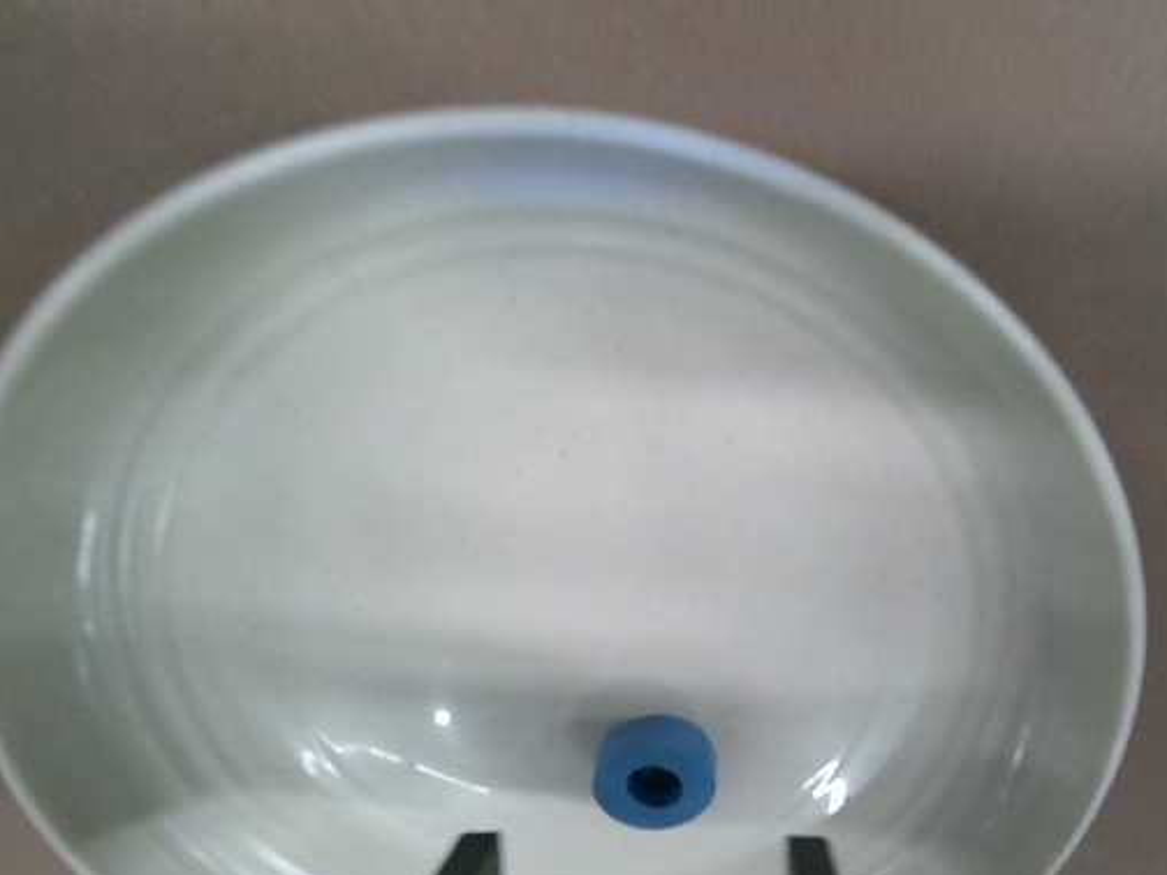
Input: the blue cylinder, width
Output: Somewhere near 2.4 cm.
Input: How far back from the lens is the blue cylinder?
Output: Around 18.5 cm.
